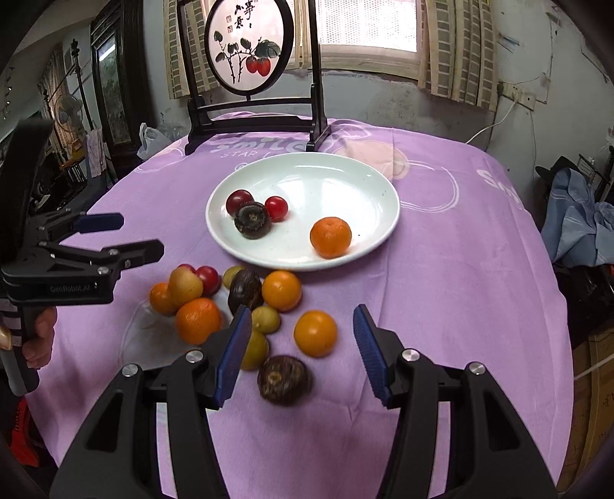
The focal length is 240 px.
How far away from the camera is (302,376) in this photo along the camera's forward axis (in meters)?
0.158

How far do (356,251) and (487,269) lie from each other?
0.174 meters

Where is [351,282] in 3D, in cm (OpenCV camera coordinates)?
(4.9, 3.3, 23.8)

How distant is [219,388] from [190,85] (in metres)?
0.675

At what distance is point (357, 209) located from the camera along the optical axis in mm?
314

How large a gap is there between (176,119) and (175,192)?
4.249 ft

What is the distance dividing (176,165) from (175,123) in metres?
1.183

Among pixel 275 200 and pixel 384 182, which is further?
pixel 384 182

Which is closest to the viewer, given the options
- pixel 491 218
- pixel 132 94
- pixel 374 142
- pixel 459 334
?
pixel 459 334

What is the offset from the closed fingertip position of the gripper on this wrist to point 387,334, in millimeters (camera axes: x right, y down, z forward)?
(34, -2, -39)

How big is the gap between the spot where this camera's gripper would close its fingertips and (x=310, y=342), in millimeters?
57

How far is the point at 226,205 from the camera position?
296 mm

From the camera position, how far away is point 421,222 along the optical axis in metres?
0.284

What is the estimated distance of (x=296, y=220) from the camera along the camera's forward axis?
12.01 inches

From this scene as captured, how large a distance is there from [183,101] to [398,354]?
1647mm

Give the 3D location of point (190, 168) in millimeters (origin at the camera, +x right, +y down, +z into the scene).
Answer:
(-248, -180, 452)

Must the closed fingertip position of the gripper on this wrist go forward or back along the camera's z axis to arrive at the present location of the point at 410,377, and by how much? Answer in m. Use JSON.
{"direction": "back", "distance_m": 0.063}

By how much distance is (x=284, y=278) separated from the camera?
20.9 cm

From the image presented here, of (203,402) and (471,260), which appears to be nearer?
(203,402)

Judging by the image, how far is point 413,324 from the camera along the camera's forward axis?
195 millimetres

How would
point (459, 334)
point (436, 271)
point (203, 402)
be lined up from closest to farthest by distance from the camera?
point (203, 402) → point (459, 334) → point (436, 271)

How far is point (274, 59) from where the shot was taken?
349mm

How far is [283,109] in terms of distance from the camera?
1047 millimetres

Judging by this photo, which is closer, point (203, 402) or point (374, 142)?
point (203, 402)

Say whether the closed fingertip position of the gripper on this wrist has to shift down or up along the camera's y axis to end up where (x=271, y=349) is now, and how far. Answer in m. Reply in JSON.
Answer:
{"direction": "down", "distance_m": 0.051}

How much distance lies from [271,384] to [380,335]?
10.9cm

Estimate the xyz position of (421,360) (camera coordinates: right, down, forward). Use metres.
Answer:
(0.042, 0.039, 0.071)
